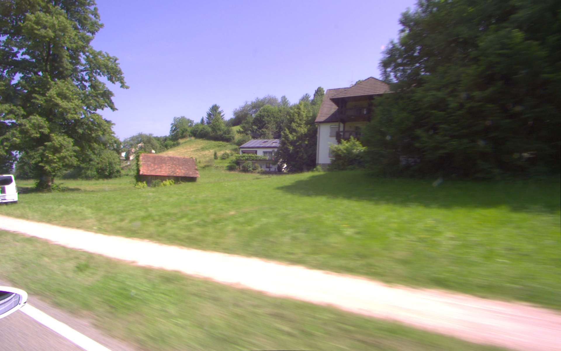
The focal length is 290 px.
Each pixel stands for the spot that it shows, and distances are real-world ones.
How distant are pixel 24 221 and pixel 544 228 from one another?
17231 mm

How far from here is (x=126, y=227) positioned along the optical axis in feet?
30.4

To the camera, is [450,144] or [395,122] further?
[395,122]

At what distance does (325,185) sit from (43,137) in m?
29.2

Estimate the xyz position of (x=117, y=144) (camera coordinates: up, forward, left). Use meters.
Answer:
(4.41, 36.09, 20.53)

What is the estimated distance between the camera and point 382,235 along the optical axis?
7354 millimetres

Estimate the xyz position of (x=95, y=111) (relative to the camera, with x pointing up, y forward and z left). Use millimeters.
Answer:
(7797, 33592, 21672)

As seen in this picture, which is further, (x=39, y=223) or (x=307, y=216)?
(x=39, y=223)

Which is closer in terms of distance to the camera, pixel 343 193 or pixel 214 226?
pixel 214 226

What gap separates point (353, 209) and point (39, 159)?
30.0 metres

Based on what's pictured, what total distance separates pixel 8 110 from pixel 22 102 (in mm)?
1383

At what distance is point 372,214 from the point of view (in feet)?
33.1

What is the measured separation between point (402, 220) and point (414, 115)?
11266 millimetres

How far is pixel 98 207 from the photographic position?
14.3 m

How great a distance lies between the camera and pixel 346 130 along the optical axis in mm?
39871

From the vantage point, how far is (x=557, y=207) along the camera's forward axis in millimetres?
9115

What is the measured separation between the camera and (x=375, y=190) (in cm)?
1682

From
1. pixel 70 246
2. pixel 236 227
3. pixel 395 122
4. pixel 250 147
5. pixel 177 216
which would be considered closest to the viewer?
pixel 70 246

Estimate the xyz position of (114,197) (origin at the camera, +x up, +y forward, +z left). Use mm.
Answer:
(-1064, 18894, 10919)

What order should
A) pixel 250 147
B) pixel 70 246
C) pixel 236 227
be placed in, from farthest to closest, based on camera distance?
pixel 250 147 > pixel 236 227 > pixel 70 246

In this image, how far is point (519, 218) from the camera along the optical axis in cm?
833

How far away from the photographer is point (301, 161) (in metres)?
42.8

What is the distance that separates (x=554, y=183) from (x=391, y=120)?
942 centimetres
